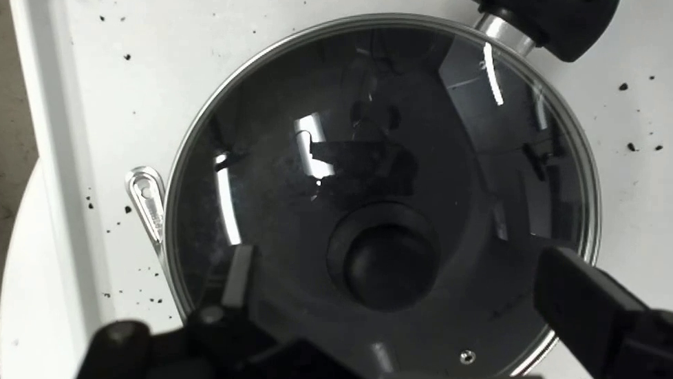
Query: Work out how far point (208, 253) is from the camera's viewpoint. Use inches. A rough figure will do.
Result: 12 inches.
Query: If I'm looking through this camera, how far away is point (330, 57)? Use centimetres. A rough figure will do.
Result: 29 centimetres.
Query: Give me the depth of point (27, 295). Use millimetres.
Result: 424 millimetres.
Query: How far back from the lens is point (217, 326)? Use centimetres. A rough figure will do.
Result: 11 centimetres.
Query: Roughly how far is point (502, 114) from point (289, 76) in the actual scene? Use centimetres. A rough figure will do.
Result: 13 centimetres.
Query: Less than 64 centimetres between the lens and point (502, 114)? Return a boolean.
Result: True
